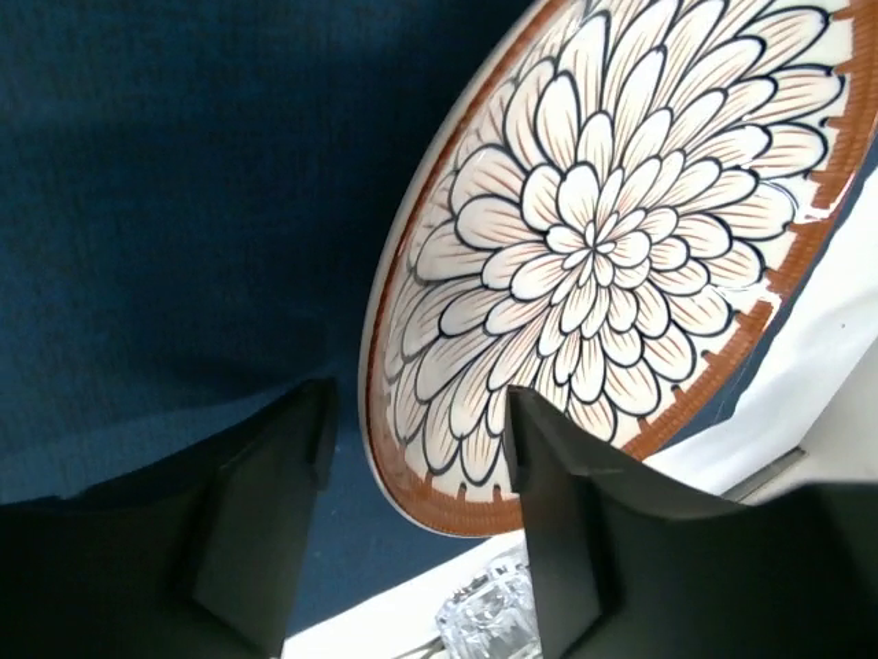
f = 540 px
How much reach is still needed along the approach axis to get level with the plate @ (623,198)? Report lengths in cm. 6.7 centimetres
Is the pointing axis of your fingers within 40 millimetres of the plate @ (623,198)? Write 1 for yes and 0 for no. 0
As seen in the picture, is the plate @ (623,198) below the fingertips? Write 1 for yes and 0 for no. 0
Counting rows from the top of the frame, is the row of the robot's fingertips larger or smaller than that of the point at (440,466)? smaller
